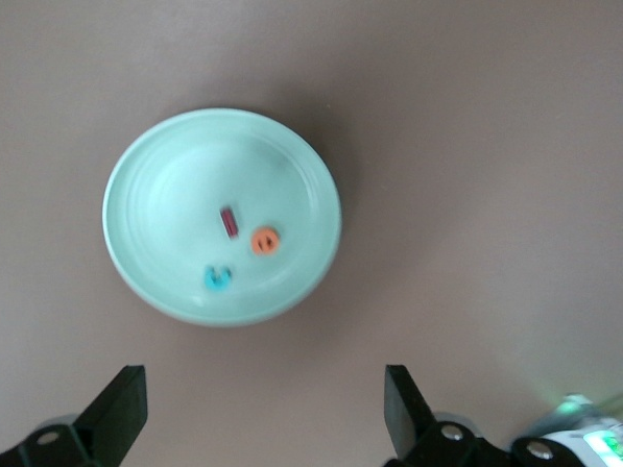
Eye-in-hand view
The forward offset of the mint-green plate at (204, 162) from the gripper's fingertips along the approach axis is 184 millimetres.
The gripper is lined up with the mint-green plate once it moves 64 millimetres left and 96 millimetres up.
